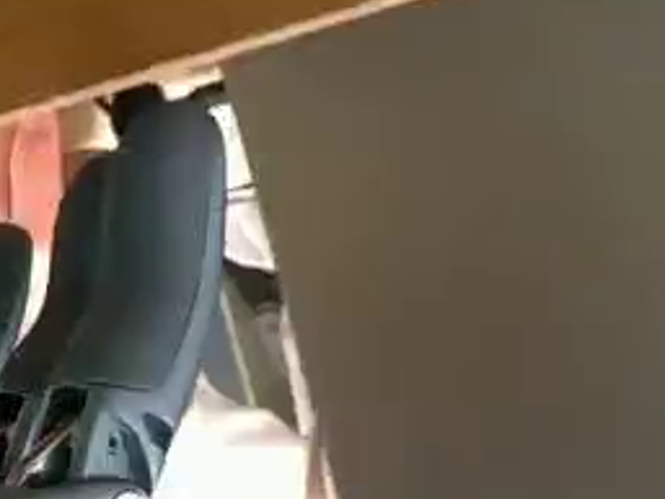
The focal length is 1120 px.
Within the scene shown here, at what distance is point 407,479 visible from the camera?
260 mm

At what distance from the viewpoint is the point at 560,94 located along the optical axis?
1.025ft

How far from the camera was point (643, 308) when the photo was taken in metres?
0.276

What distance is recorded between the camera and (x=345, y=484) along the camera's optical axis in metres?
0.260

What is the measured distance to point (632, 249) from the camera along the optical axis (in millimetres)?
285

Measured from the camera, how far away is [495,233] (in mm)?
292

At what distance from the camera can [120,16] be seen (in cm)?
17.2

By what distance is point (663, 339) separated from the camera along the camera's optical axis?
271 mm

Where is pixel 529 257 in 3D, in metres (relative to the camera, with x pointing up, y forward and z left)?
(-0.002, 0.287, -0.044)

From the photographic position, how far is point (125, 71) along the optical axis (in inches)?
6.63

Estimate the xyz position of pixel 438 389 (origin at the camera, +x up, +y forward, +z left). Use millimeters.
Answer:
(-32, 271, -23)
